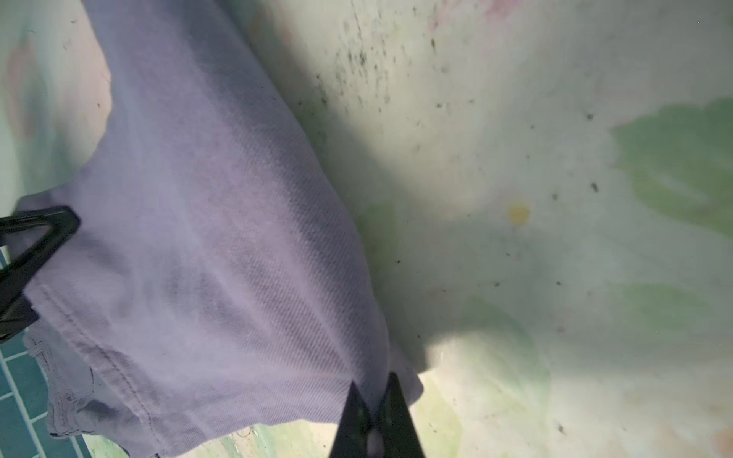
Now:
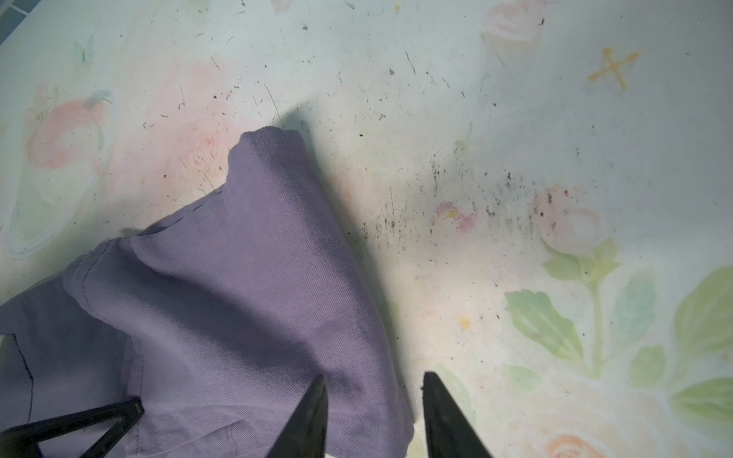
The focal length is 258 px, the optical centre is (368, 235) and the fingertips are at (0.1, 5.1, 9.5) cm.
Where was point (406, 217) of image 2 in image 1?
[384, 33]
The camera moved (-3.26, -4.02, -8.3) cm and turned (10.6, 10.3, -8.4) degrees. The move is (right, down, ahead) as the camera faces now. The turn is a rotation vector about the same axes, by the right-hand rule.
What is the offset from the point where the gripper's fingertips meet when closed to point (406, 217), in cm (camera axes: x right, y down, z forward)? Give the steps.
In image 1: (384, 33)
Lens distortion: small
Without the rotation = (384, 33) rotated by (-10.6, -10.3, 8.4) degrees = (361, 102)
Parallax in y = 102 - 217 = -115 px
Pixels from centre = 102 - 235 = -133 px
Depth = (focal length * move down - pixels from centre * move ahead) / parallax = (258 * (-4.02) - (-133) * (-8.3)) / (-115) = (-1037.16 - 1103.9) / (-115) = -2141.06 / (-115) = 18.6 cm
Right of the camera = (x - centre x) * depth / focal length = (406 - 368) * 18.6 / 258 = 2.7 cm
Down from the camera = (y - centre y) * depth / focal length = (217 - 235) * 18.6 / 258 = -1.3 cm
Offset = (right, down, depth) - fingertips = (2.7, -1.3, 18.6) - (0.1, 5.1, 9.5) = (2.6, -6.4, 9.1) cm
Would closing now pinch that exact spot? no
